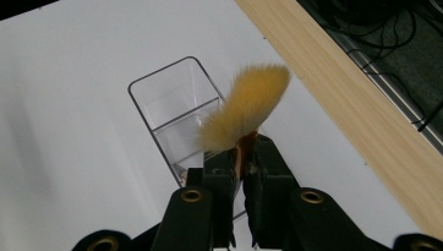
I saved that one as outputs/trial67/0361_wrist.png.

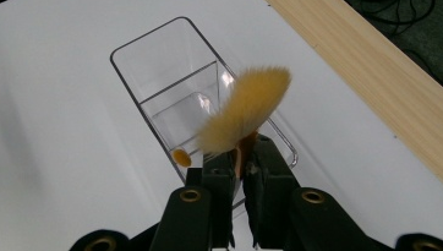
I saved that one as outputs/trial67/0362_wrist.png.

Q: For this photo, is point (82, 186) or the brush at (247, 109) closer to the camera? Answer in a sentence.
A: Looking at point (82, 186) and the brush at (247, 109), the camera sits closer to the brush at (247, 109).
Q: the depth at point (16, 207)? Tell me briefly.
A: The z-distance from the camera to point (16, 207) is 237 mm.
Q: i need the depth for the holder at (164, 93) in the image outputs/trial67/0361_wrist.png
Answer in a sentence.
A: The picture puts the holder at (164, 93) in the image outputs/trial67/0361_wrist.png at a depth of 234 mm.
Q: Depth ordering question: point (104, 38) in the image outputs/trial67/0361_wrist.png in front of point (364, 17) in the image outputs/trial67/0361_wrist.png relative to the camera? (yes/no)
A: Yes
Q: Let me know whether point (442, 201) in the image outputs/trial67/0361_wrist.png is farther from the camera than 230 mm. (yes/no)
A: Yes
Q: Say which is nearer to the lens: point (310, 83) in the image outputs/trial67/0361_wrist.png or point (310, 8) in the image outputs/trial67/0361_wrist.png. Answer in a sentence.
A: Looking at point (310, 83) in the image outputs/trial67/0361_wrist.png and point (310, 8) in the image outputs/trial67/0361_wrist.png, the camera sits closer to point (310, 83) in the image outputs/trial67/0361_wrist.png.
